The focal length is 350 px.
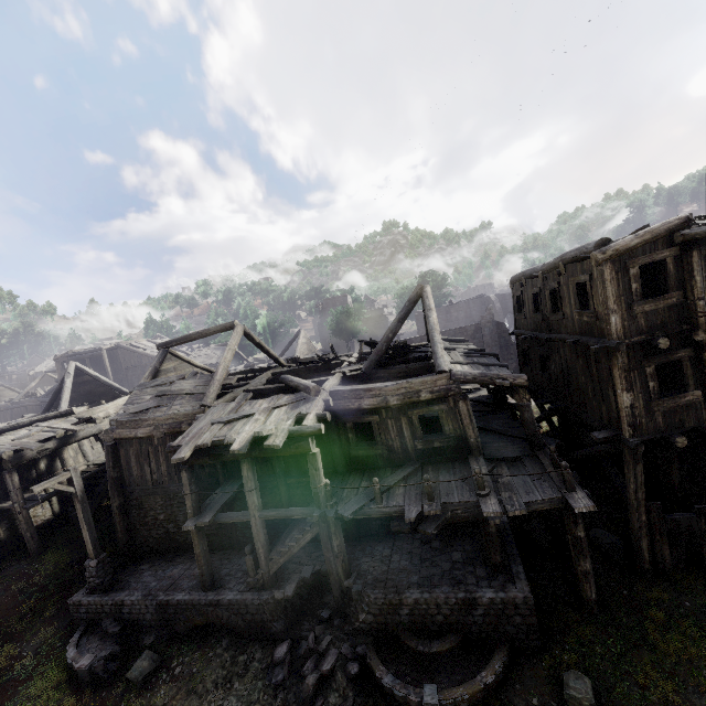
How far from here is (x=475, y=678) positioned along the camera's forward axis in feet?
28.1

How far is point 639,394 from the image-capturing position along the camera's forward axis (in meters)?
10.1

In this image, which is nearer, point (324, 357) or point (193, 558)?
point (193, 558)

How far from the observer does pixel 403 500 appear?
10.6 metres

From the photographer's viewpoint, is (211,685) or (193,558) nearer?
(211,685)

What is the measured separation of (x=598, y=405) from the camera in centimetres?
1162

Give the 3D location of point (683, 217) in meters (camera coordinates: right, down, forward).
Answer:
(8.99, -3.68, 9.61)

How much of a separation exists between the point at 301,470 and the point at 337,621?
4787mm

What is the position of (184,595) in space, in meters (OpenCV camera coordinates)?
(-5.71, 8.22, 11.98)

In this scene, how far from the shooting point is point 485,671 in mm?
8703

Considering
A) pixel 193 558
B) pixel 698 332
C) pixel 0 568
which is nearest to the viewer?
pixel 698 332

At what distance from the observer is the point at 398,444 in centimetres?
1261

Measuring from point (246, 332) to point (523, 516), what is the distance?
48.2 feet

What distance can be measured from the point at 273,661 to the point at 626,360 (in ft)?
44.5

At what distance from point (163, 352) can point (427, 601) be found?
54.3 feet

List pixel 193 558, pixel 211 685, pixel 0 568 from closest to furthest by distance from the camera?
1. pixel 211 685
2. pixel 193 558
3. pixel 0 568

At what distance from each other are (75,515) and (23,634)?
5.40m

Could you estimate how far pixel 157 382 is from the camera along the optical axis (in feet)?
53.2

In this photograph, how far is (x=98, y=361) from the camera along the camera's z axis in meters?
43.0

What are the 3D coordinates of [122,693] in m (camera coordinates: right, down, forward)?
(-6.95, 10.28, 10.66)

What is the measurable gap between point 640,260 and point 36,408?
5653cm

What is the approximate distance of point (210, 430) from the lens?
38.3 feet
